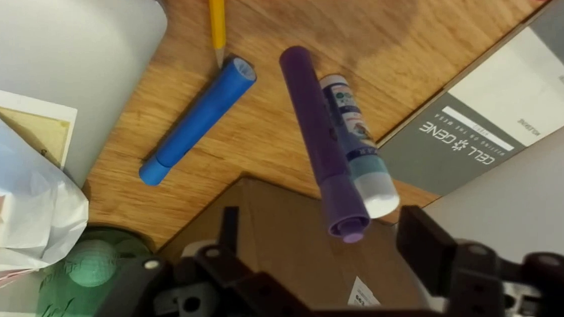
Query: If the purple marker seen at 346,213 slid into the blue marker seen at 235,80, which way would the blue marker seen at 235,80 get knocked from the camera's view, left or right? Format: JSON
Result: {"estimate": "left"}
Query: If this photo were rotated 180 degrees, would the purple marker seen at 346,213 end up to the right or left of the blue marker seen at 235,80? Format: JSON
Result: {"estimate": "left"}
